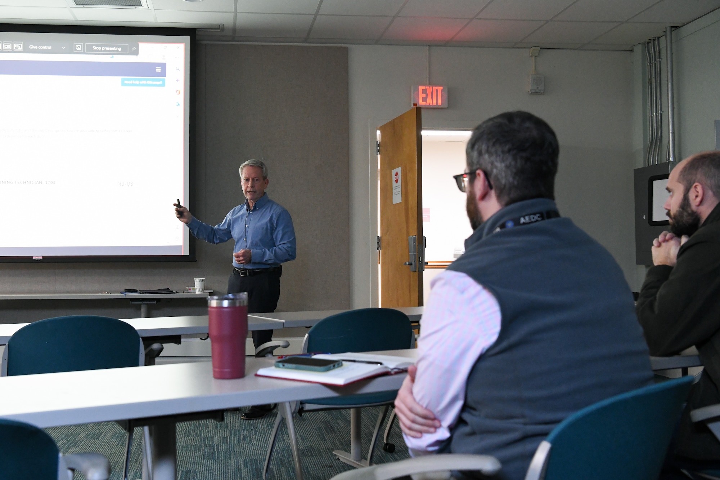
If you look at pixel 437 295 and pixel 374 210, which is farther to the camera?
pixel 374 210

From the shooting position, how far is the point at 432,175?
25.5 feet

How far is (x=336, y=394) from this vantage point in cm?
117

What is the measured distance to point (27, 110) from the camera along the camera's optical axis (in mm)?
4621

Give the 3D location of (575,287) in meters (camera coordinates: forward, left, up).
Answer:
(0.96, -0.36, -0.08)

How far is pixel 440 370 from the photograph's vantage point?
97 centimetres

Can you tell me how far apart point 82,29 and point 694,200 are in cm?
467

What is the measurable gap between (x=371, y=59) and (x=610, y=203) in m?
2.68

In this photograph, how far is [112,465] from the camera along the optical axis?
2.66 metres

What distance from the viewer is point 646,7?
4586 mm

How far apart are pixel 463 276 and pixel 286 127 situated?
442 cm

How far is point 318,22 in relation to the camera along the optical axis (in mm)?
4793

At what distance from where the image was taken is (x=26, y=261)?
4605mm

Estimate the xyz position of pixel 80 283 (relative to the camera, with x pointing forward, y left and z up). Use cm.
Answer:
(482, 232, -36)

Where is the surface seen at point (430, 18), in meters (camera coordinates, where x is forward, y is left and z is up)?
(4.77, -0.58, 1.82)

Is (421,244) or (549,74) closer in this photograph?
(421,244)

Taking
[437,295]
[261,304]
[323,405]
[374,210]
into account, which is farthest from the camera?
[374,210]

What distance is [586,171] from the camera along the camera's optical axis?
560cm

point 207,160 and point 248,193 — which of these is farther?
point 207,160

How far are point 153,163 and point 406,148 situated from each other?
2069 millimetres

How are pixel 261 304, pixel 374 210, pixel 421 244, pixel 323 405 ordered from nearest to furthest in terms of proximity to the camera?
1. pixel 323 405
2. pixel 261 304
3. pixel 421 244
4. pixel 374 210

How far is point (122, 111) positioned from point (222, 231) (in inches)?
56.4

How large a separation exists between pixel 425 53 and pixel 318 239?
6.53 ft
